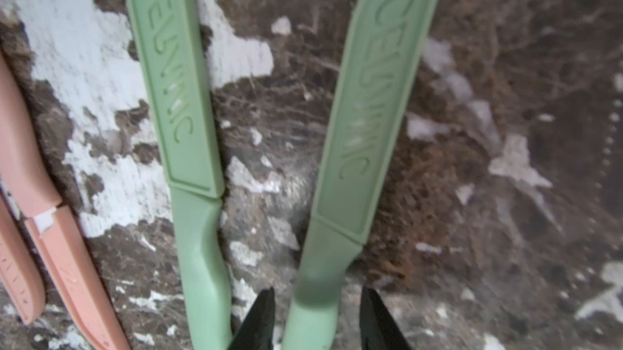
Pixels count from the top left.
Prompt: Which side edge, left or right, would the salmon pink fruit knife at pixel column 41, row 205 leave the frame through if it took the shortest horizontal path out?
Response: left

Prompt: With the camera turned upside down around its lens axis, which side of the teal fruit knife at pixel column 395, row 9 would the salmon pink fruit knife at pixel column 41, row 205 be on, right or left?
Response: right

